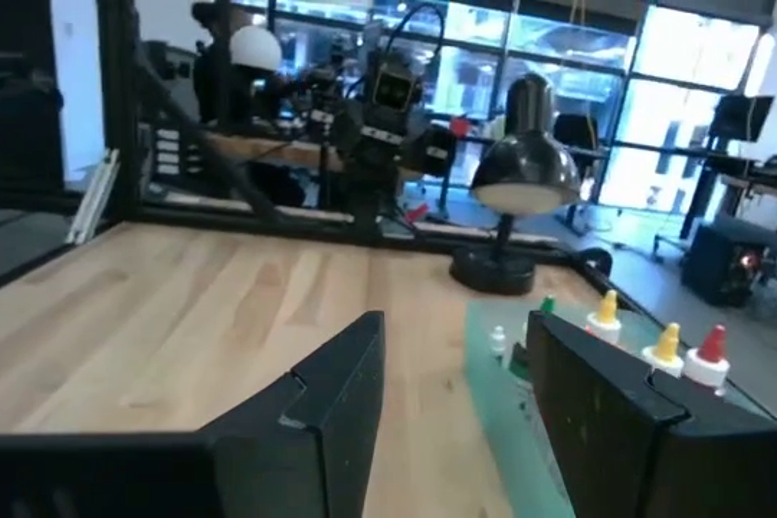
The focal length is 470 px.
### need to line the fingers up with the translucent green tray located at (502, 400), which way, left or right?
right

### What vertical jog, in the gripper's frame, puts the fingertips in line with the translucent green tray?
down 16.3 cm

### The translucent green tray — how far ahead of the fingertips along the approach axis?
19.0 cm

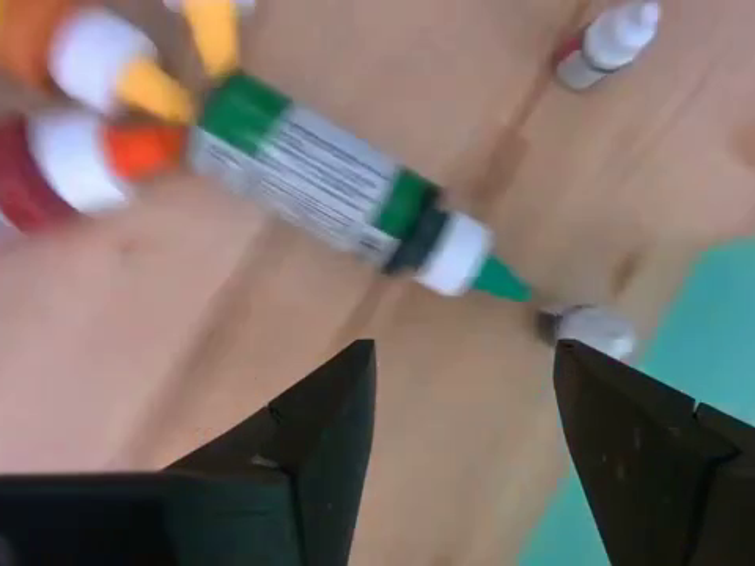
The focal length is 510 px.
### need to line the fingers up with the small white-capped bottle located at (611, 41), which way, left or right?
right

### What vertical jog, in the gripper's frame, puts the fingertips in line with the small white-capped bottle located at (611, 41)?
up 7.0 cm

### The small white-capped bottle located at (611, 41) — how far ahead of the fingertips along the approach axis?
8.0 cm

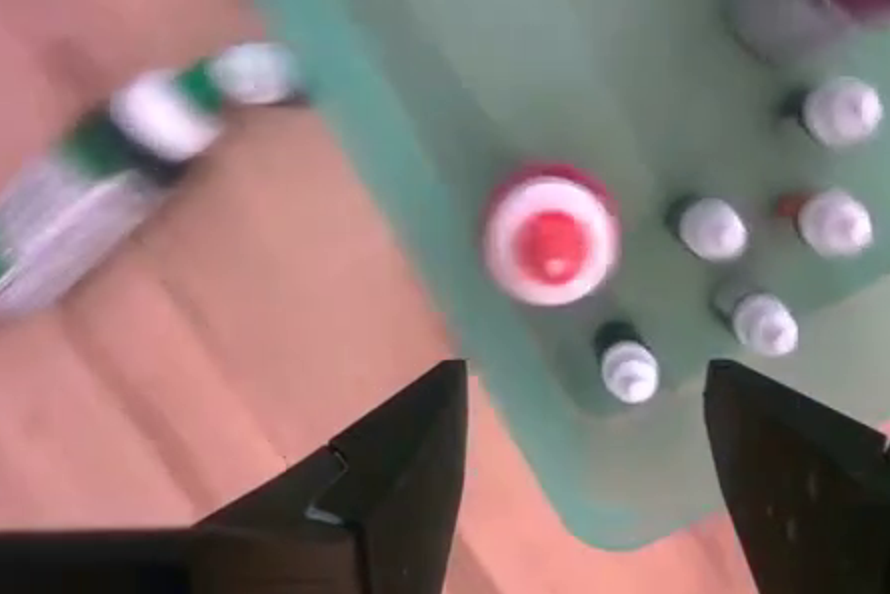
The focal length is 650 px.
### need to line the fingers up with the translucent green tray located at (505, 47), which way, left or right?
left

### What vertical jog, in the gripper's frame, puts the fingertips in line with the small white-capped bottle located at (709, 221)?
up 0.5 cm

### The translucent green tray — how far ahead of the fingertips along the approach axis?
14.2 cm

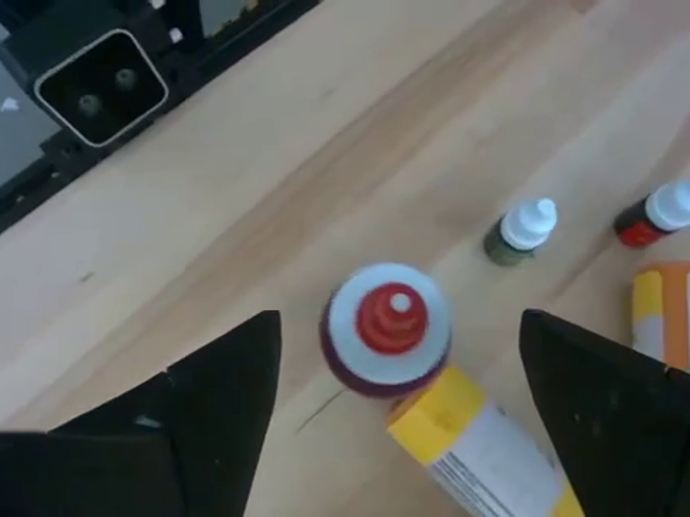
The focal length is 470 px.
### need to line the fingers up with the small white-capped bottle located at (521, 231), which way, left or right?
right

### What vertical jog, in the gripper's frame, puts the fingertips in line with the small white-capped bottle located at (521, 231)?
up 0.4 cm

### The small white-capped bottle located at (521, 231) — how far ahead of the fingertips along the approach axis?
7.0 cm

